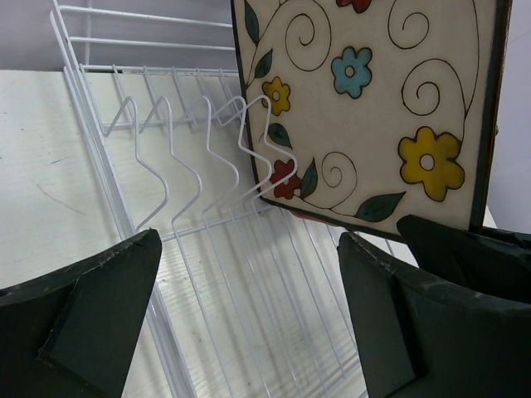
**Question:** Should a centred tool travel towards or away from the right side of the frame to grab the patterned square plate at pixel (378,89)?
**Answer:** towards

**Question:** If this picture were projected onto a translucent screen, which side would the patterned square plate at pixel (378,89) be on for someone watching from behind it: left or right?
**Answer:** left

